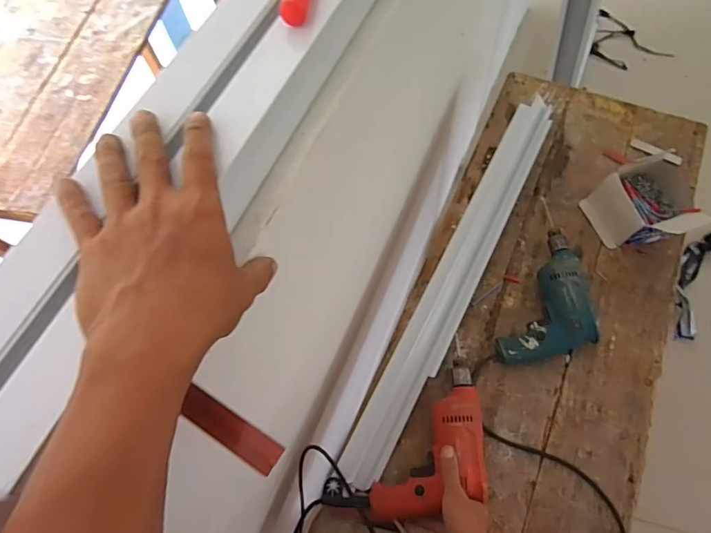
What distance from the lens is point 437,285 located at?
0.81m

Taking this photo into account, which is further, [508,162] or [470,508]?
[508,162]

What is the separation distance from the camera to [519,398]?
748mm

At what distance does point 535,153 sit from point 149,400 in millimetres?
887

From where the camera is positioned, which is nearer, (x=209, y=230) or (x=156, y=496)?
(x=156, y=496)

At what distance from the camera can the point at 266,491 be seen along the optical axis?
0.67 m

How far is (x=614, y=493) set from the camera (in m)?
0.68

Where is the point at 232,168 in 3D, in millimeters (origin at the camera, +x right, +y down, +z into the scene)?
(-86, -69, 326)

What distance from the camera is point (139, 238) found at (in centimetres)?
26.1

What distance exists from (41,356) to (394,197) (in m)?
0.66

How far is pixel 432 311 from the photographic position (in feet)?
2.59

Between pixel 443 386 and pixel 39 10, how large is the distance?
1460 mm

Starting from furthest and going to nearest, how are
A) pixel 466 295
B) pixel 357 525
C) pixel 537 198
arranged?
pixel 537 198
pixel 466 295
pixel 357 525

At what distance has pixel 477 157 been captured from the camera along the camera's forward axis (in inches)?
37.86

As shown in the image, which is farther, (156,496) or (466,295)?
(466,295)

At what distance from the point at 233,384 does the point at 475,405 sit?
36.0 cm

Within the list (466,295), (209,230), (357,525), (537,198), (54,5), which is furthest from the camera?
(54,5)

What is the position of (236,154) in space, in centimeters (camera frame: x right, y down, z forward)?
(-8.4, -7.9, 32.7)

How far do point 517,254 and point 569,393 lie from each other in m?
0.26

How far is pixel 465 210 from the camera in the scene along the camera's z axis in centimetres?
89.2

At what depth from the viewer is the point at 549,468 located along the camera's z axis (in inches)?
27.55

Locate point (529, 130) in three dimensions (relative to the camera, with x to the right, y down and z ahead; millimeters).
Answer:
(362, -282, 939)

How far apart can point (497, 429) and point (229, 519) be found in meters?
0.42
